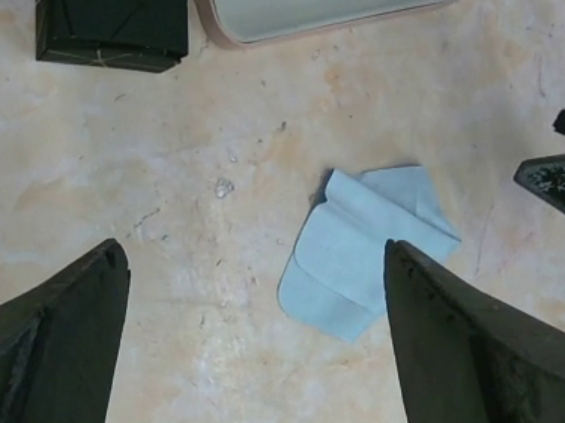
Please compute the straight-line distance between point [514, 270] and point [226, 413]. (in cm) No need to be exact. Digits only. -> 20
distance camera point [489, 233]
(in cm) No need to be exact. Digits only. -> 36
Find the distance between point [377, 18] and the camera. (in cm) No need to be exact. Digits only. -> 31
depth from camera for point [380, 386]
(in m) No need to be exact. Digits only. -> 0.31
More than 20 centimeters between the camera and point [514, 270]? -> Yes
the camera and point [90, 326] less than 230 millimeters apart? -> Yes
